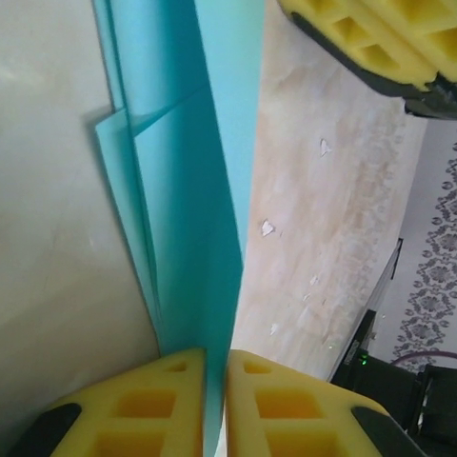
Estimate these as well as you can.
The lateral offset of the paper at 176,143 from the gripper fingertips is 0.8 cm left.
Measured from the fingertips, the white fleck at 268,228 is 5.0 cm away.
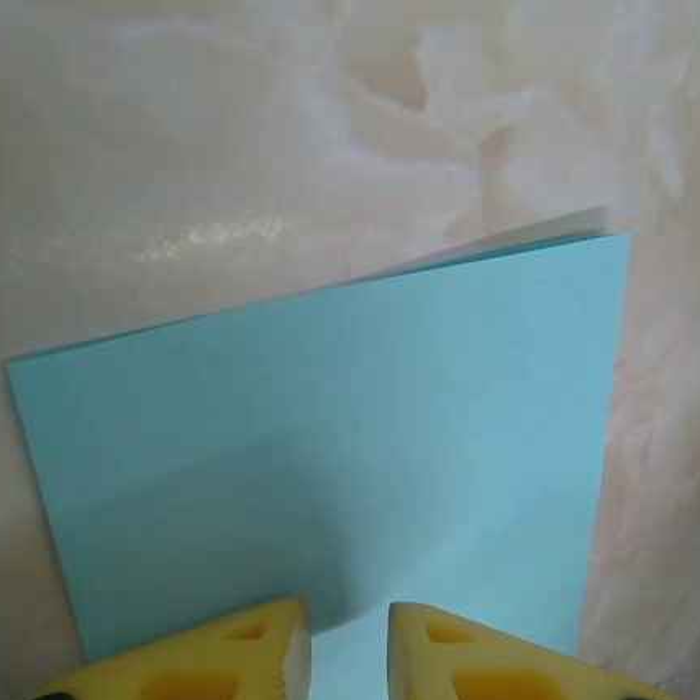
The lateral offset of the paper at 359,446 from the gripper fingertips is 0.2 cm right.
